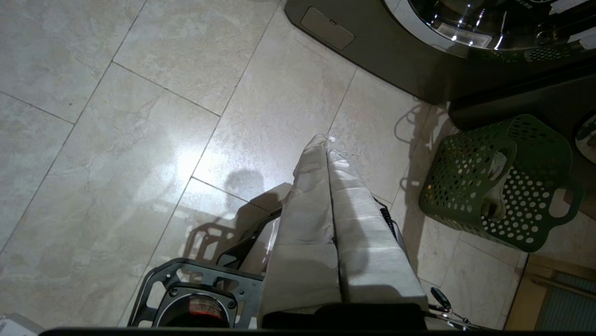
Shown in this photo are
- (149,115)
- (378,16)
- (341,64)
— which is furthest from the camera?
(341,64)

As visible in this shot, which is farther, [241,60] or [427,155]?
[427,155]

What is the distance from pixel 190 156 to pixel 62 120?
0.362 m

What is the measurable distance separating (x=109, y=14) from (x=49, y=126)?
0.371 m

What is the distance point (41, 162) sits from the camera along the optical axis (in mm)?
851

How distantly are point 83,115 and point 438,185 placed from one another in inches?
45.82

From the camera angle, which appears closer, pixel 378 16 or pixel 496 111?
pixel 378 16

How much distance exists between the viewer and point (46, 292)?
84.9 centimetres

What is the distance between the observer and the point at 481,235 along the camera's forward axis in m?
0.939

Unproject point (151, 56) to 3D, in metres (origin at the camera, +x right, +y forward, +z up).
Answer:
(-0.444, 0.926, 0.355)

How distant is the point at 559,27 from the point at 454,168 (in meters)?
0.494

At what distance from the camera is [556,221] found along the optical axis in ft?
2.969

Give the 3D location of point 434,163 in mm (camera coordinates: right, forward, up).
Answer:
(530, 1158, 35)

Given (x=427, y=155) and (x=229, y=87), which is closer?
(x=229, y=87)

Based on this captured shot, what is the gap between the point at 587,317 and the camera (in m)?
1.057

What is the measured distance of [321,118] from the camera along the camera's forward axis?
3.475ft

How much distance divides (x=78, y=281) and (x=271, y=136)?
712 mm

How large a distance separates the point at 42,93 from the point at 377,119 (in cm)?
105.1

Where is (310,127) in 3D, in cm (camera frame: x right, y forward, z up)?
(4.8, 104.9, 15.5)

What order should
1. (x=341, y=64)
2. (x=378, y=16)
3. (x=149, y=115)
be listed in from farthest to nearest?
(x=341, y=64), (x=149, y=115), (x=378, y=16)

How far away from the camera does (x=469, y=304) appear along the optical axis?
1.218 meters

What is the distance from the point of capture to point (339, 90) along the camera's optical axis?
1.079 meters

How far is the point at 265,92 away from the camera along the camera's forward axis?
1011 millimetres
